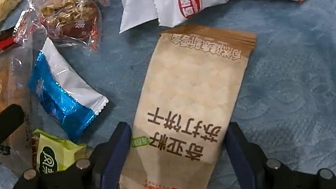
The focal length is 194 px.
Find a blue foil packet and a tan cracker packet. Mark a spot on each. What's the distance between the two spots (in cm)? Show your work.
Blue foil packet: pixel (60, 98), depth ≈ 11.9 cm
Tan cracker packet: pixel (193, 104), depth ≈ 11.1 cm
Offset in the image plane ≈ 9.2 cm
Depth offset = 11.9 - 11.1 = 0.8 cm
Distance = √(offset in the image plane² + depth offset²) = √(9.2² + 0.8²) = 9.2 cm
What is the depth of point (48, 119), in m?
0.142
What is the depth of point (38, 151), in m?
0.110
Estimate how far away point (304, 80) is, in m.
0.113
